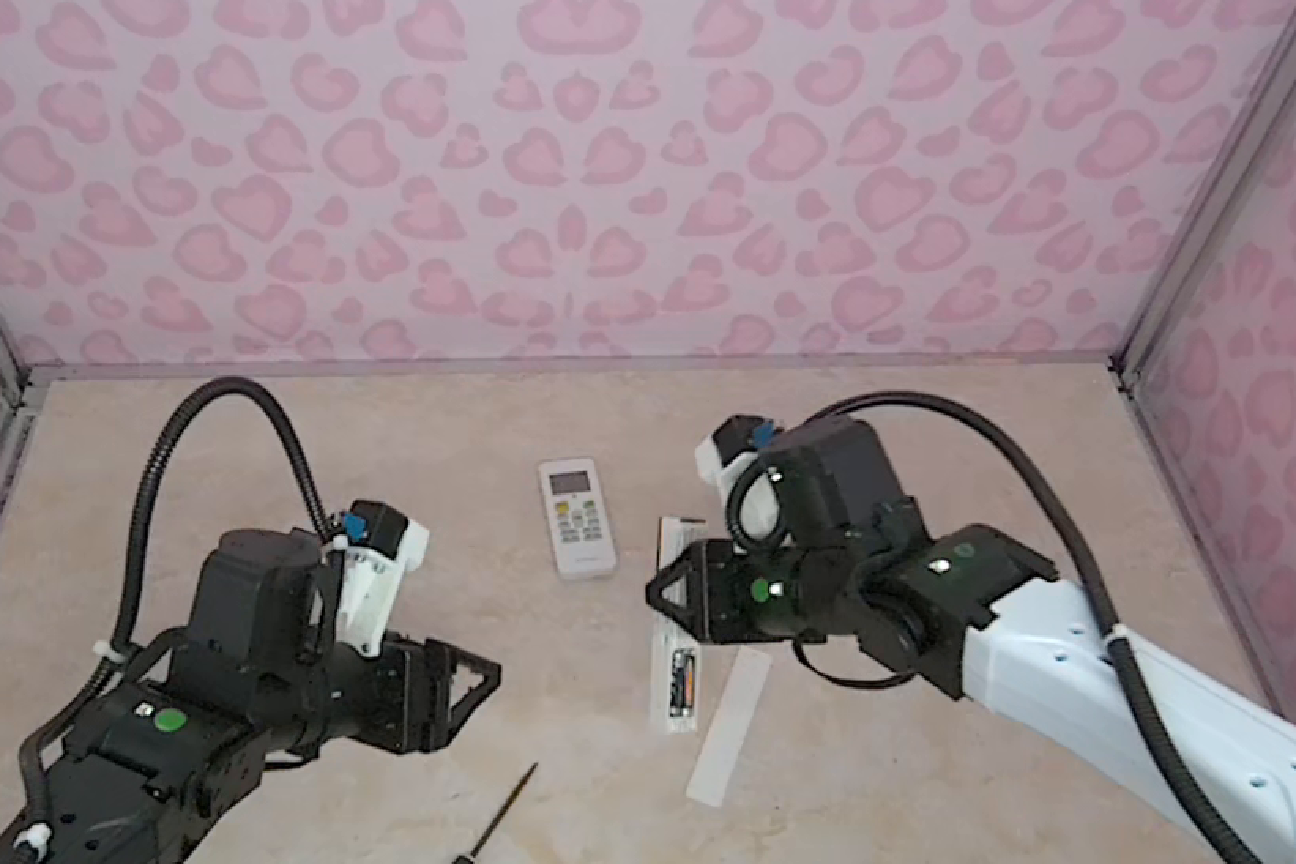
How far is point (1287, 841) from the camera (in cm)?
45.9
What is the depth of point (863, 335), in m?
1.247
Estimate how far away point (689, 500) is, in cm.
112.7
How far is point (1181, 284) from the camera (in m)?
1.174
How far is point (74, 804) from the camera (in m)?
0.535
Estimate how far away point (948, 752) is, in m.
0.954
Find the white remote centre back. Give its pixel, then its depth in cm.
(576, 505), 110.0 cm
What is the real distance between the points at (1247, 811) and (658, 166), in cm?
75.5
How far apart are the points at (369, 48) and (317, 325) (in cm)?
31.8
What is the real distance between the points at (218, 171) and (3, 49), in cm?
19.8
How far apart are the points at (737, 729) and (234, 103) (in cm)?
68.5
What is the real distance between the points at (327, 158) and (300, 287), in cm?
15.5
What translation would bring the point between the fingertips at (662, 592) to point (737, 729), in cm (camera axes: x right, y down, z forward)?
7.6, 12.5, 12.1
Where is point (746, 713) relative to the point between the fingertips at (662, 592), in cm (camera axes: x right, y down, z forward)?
8.5, 11.3, 12.7
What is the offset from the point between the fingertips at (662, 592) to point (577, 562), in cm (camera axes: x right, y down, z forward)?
-4.9, -0.4, 21.7
